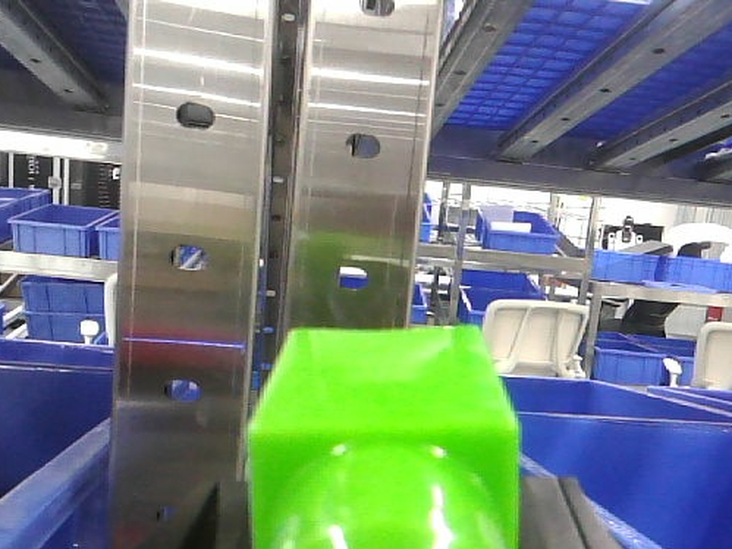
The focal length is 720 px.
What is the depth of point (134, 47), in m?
0.252
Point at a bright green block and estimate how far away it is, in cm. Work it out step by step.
Position in the image: (383, 436)
Edges: (253, 515), (517, 515)
Apparent size = 517 − 253 = 264 px
Actual size ≈ 3.3 cm
Depth = focal length × actual size ÷ apparent size = 720 × 3.3 ÷ 264 = 9.0 cm
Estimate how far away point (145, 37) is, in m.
0.256
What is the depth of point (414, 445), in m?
0.087
